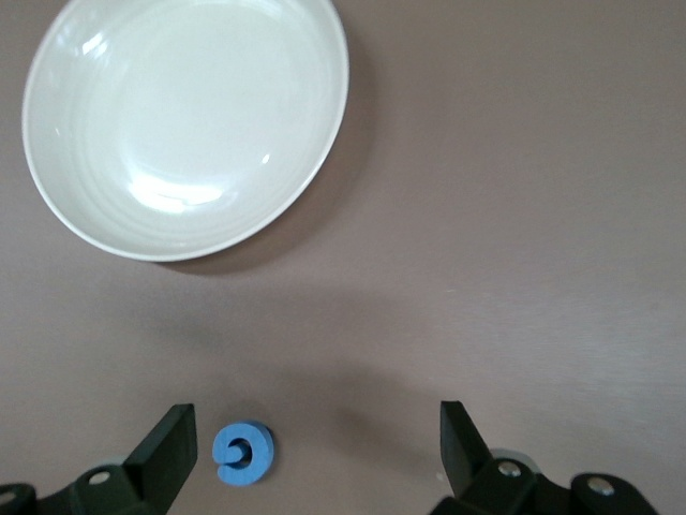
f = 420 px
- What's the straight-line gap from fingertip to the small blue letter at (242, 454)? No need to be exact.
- 9 cm
